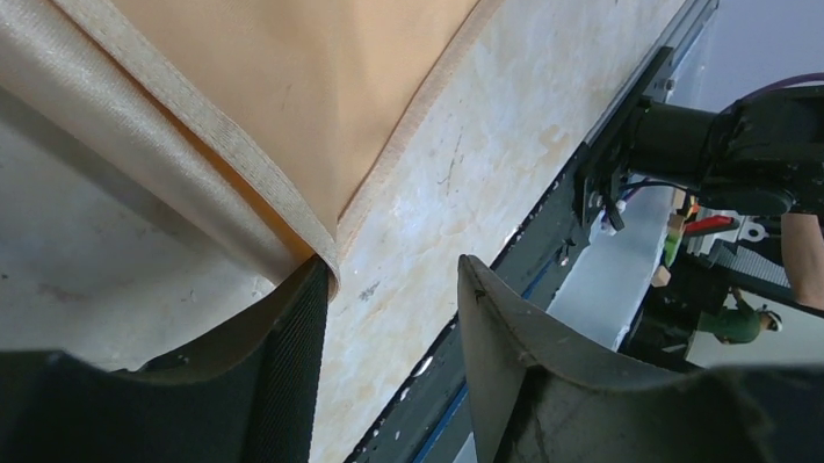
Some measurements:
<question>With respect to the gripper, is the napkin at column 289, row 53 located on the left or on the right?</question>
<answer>left</answer>
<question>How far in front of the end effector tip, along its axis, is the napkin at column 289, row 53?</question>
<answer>roughly 3.6 cm</answer>
